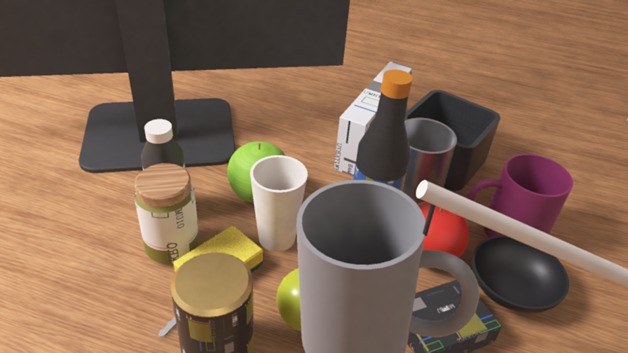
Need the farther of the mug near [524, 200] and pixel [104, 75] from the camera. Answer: pixel [104, 75]
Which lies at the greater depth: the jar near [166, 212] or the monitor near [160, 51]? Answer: the monitor
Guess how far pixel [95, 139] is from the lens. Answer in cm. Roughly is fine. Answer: 80 cm
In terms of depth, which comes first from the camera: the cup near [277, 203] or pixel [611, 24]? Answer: the cup near [277, 203]
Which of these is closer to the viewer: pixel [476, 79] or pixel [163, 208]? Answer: pixel [163, 208]
